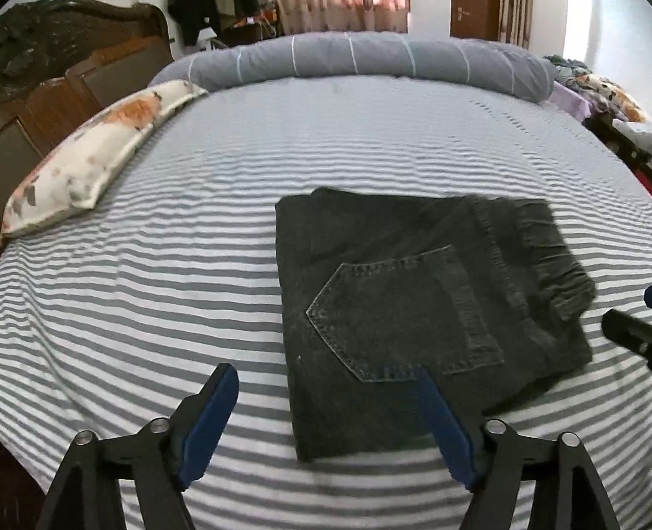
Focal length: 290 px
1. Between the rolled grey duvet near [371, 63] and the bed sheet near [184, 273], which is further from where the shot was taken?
The rolled grey duvet
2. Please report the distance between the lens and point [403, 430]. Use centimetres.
15.2cm
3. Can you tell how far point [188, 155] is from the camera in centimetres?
42.8cm
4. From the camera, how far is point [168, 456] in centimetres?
5.7cm
